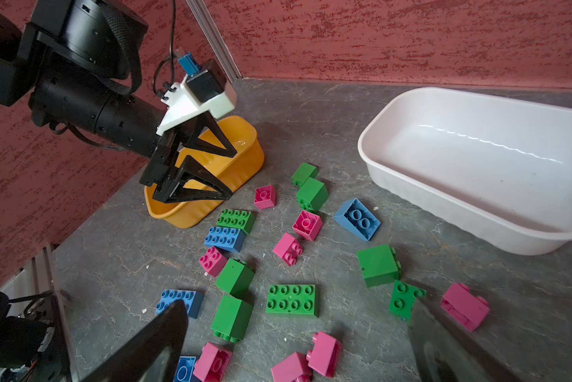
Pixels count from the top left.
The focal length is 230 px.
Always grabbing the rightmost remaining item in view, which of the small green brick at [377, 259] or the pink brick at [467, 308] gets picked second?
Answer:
the small green brick
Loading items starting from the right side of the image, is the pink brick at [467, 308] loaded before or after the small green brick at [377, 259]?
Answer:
before
